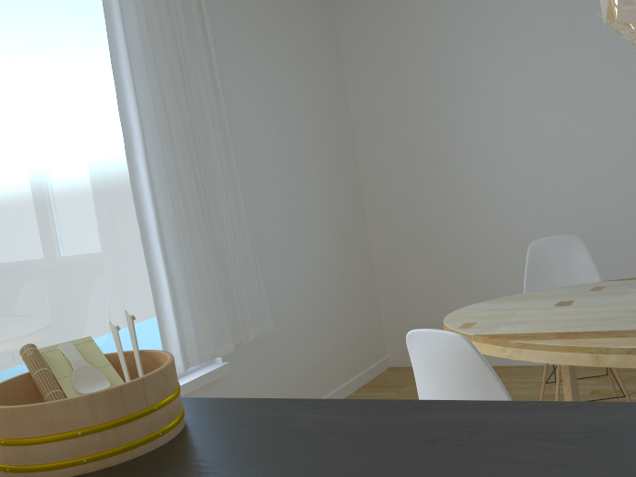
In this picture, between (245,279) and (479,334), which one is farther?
(245,279)

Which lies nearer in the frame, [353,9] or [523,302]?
[523,302]

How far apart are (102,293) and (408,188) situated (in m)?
2.33

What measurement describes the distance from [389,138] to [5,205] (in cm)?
271

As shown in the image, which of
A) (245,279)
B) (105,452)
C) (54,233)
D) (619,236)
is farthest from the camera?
(619,236)

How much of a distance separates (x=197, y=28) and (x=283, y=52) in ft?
2.74

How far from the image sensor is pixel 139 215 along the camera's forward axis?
3.58 m

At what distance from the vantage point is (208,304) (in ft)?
12.4

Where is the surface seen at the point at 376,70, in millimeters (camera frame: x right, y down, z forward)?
(375, -1079, 5196)

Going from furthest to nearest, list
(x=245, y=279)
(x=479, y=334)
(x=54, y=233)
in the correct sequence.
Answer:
(x=245, y=279) → (x=54, y=233) → (x=479, y=334)

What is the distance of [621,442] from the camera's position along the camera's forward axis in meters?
1.19

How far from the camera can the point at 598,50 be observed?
14.7 ft

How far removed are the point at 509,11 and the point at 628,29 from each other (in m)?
2.12

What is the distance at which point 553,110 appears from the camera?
4659 millimetres

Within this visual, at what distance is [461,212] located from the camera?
505 centimetres

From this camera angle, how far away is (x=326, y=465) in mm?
1301

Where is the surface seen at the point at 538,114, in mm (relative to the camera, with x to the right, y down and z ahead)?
(1298, -729, 4708)

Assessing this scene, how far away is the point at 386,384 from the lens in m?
5.08

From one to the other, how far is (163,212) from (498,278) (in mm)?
2281

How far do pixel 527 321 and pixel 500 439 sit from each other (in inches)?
70.7

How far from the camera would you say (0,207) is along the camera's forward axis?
10.3ft

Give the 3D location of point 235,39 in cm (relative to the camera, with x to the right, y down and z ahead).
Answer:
(-43, -106, 433)

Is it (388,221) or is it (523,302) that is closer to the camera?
(523,302)
